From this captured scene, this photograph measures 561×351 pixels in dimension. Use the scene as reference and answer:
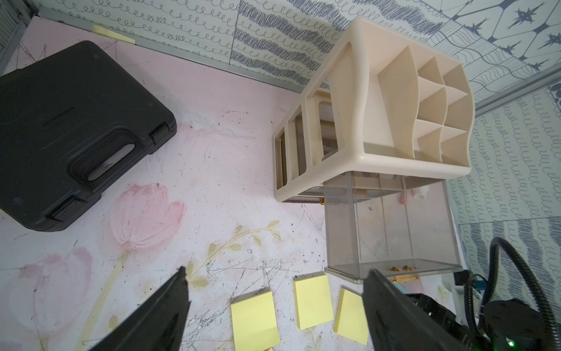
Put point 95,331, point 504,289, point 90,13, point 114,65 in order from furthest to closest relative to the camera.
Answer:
point 504,289 → point 90,13 → point 114,65 → point 95,331

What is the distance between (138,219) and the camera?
13.07 inches

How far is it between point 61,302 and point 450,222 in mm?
559

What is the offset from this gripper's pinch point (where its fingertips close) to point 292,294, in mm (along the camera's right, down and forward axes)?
(32, 178, 293)

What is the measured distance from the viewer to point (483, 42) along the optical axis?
1.489ft

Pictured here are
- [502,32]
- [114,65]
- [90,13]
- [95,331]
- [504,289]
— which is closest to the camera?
[95,331]

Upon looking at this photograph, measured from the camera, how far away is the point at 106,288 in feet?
0.963

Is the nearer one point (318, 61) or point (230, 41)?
point (230, 41)

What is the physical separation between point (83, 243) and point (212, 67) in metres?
0.417

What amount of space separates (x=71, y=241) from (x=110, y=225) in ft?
0.163

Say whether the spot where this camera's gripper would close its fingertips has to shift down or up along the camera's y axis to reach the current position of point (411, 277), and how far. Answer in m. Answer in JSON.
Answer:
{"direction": "down", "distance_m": 0.068}

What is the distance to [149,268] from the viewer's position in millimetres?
319

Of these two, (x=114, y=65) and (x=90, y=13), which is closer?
(x=114, y=65)

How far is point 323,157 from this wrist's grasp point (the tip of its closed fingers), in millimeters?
223

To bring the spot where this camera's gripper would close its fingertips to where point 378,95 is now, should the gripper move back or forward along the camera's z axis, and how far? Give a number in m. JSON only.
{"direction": "forward", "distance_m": 0.191}

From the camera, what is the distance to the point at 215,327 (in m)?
0.328

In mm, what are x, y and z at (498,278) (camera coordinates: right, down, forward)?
(661, 300, 583)

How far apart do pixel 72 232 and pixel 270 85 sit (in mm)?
473

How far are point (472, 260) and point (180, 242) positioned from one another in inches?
34.60

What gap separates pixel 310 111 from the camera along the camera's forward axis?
316mm

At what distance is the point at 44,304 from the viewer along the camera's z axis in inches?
10.50

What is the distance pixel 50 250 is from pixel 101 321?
0.398 feet

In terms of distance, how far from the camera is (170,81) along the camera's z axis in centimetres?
42.4

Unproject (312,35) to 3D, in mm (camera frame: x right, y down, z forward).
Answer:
(81, -284, 440)

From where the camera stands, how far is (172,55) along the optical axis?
444 millimetres

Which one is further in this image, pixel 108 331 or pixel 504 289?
pixel 504 289

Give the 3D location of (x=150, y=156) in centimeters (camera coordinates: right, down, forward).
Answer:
(-23.5, -2.5, 36.7)
